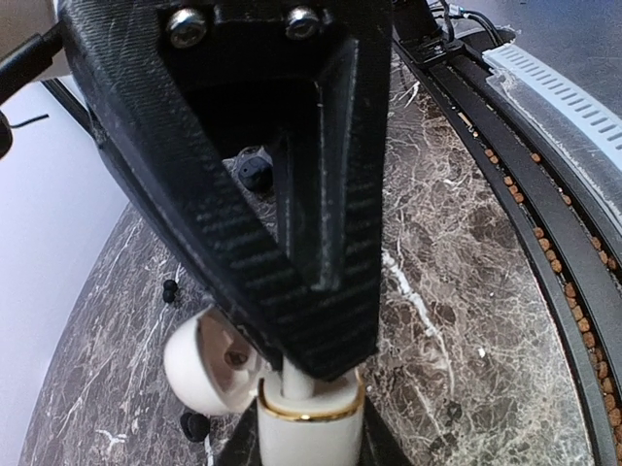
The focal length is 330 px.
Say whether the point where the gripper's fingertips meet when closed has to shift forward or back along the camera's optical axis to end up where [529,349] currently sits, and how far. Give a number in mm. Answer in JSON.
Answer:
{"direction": "forward", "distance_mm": 38}

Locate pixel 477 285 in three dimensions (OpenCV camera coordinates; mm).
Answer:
(99, 29, 170)

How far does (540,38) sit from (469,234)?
29.5cm

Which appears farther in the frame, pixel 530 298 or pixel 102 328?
pixel 102 328

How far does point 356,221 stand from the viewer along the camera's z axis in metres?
0.06

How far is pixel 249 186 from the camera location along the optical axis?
1.253ft

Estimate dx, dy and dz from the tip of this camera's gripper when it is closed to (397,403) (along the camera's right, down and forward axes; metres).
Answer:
(0.047, 0.034, 0.061)

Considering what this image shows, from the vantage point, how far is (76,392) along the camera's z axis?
0.34 metres

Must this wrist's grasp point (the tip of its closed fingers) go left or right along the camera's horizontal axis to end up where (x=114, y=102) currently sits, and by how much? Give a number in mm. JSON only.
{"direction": "left", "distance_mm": 30}

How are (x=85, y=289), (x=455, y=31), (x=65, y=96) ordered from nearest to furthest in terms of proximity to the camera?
1. (x=455, y=31)
2. (x=85, y=289)
3. (x=65, y=96)

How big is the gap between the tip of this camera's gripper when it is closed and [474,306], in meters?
0.12

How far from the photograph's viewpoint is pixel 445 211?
21.6cm

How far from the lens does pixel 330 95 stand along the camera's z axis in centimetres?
6.5

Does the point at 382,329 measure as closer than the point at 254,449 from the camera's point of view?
No

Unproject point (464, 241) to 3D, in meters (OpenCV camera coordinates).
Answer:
(0.101, 0.004, 0.193)

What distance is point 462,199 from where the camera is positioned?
214 mm

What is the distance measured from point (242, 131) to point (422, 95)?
311 millimetres

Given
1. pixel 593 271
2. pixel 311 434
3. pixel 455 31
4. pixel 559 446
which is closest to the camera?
pixel 311 434

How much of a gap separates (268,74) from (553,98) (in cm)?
27.8

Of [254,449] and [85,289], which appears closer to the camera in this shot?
[254,449]

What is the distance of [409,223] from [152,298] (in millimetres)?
308

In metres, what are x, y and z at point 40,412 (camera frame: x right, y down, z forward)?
(-0.432, 0.292, 0.373)

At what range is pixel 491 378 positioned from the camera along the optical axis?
0.440ft

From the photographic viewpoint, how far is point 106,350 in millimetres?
360

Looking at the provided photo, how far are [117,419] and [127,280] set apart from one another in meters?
0.24

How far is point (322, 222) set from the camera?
6.4 cm

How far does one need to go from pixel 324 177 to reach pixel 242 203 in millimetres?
21
